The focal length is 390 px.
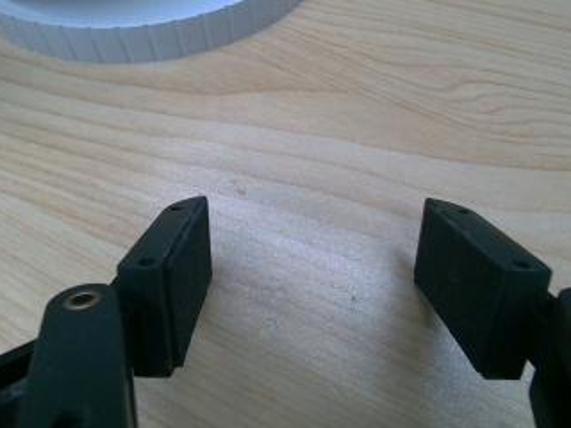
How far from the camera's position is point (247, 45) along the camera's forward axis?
15.3cm

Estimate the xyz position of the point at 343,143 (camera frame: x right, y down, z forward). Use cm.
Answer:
(1.9, -2.3, 12.9)

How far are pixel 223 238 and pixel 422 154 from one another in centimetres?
7.0

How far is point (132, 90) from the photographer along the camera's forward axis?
5.53 inches

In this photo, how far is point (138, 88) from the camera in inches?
5.54

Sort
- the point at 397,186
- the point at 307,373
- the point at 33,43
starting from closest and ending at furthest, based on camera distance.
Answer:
the point at 307,373 < the point at 397,186 < the point at 33,43

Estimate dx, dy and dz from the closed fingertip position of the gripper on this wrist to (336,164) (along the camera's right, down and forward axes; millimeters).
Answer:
(8, -22, 13)

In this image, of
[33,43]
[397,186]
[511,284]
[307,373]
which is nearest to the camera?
[511,284]

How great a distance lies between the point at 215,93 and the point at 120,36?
0.04 m

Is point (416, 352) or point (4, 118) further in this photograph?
point (4, 118)

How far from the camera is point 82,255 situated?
10.9 cm

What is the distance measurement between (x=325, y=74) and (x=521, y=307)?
0.353 ft

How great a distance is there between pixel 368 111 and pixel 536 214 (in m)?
0.06

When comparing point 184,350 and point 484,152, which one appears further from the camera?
point 484,152

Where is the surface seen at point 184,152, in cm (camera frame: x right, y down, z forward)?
(-3.3, -2.0, 12.7)

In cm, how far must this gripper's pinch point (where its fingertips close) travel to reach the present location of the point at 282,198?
1.5

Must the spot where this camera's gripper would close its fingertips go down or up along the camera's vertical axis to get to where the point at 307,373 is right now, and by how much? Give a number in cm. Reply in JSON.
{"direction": "down", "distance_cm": 3.2}

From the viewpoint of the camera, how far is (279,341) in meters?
0.10

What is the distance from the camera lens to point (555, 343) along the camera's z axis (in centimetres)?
6.1

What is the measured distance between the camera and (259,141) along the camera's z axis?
12.9cm

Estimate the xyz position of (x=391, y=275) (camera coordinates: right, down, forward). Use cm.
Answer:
(2.9, 1.7, 10.7)

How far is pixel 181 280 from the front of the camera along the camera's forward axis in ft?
0.23

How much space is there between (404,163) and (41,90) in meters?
0.13

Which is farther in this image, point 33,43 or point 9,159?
point 33,43

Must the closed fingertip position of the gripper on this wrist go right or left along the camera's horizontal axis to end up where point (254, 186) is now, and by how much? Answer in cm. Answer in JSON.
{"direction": "left", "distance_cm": 1.8}

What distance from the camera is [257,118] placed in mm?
134

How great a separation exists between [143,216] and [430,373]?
0.292ft
